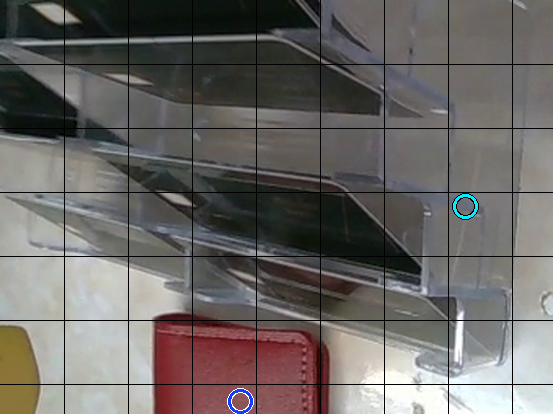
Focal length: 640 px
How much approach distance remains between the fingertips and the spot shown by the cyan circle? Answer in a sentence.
Measured along the approach axis, the fingertips are short of the spot shown by the cyan circle by 0.087 m.

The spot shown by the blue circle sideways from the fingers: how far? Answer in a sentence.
Seen from the wrist camera, the spot shown by the blue circle is offset from the fingertips by 0.033 m to the left.

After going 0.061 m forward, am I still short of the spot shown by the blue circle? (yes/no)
yes

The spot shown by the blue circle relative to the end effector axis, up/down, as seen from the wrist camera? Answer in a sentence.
To bring the jaws onto the spot shown by the blue circle vertically in the wrist view, the gripper should travel 0.112 m down.

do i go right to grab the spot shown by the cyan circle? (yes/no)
yes

